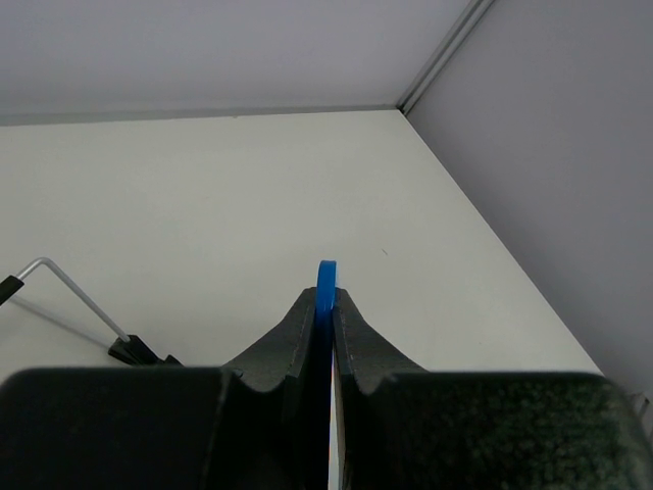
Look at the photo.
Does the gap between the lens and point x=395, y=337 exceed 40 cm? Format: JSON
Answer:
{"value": true}
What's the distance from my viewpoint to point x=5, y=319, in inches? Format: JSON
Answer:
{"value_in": 13.4}
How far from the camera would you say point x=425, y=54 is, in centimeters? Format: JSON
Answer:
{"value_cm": 82.5}
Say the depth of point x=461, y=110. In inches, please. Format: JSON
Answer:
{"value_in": 33.1}
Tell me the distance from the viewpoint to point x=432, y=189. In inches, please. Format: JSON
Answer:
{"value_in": 30.5}
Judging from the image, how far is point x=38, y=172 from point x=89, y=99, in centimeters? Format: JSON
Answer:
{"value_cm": 13.8}
